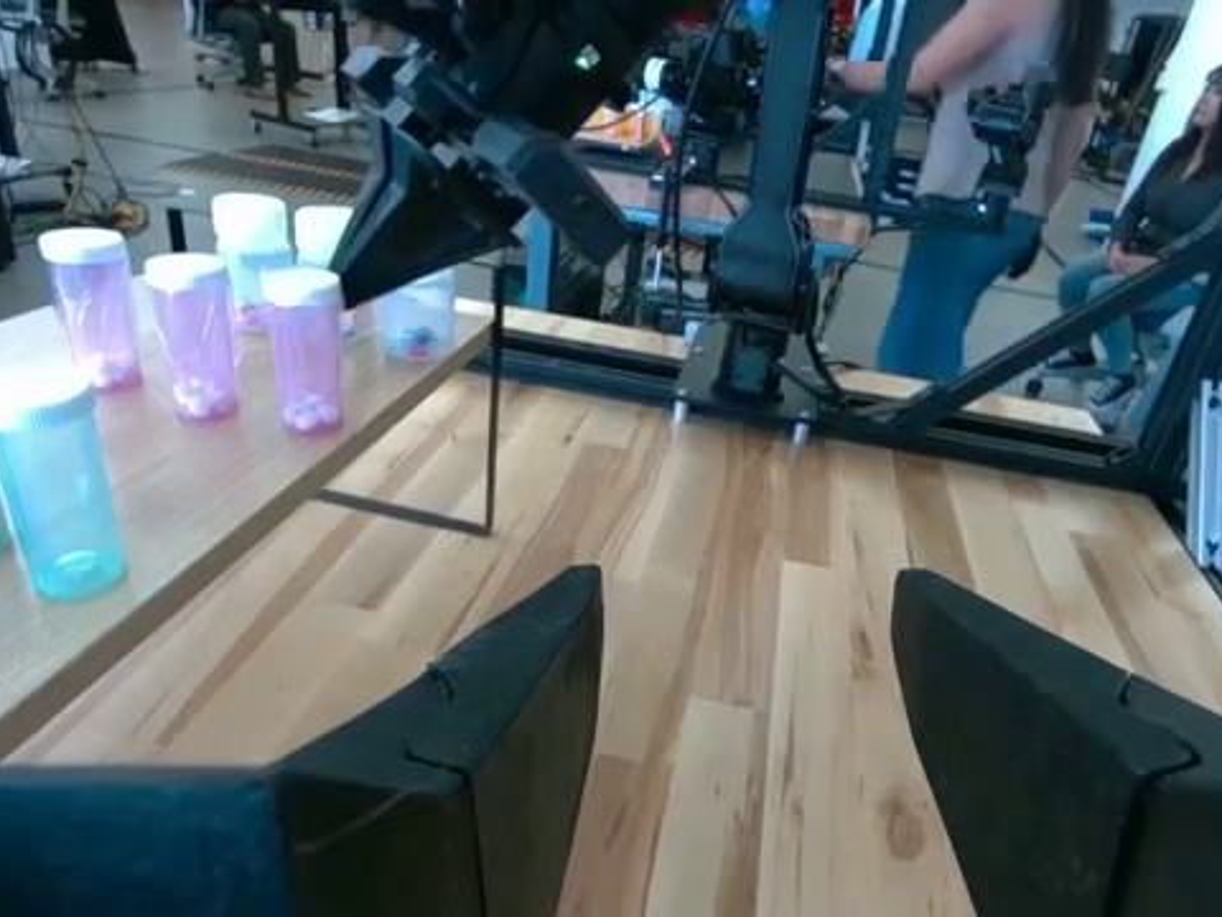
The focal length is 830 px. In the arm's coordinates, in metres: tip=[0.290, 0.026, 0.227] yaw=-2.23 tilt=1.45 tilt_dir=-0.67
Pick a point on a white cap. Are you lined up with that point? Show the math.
White cap: at (75, 245)
Where the gripper would land if it went straight down: below the image
Offset right in the image ≈ -0.241 m
Offset up in the image ≈ 0.222 m
Image right, in the arm's axes = (cos(yaw), sin(yaw)) = (cos(-2.23), sin(-2.23)) = (-0.612, -0.790)
Image up, in the arm's axes = (-sin(yaw), cos(yaw)) = (0.790, -0.612)
Move = offset right * image right + offset up * image up = -0.241 * (-0.612, -0.790) + 0.222 * (0.790, -0.612) = (0.323, 0.055) m
Target = tip + move = (0.290, 0.026) + (0.323, 0.055) = (0.613, 0.081) m
Length of the move = sqrt(0.323^2 + 0.055^2) = 0.328 m
Lined up (within 0.02 m)? 0.328 >= 0.02, so no
